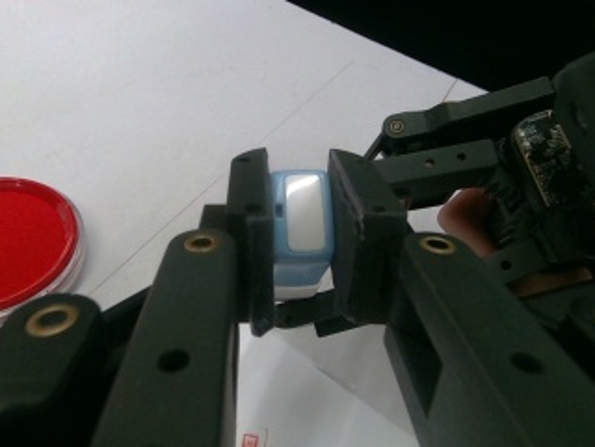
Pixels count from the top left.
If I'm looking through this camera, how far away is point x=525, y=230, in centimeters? 13.4 centimeters
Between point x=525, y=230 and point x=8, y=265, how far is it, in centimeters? 20.5 centimeters
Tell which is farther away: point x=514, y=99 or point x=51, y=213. point x=51, y=213
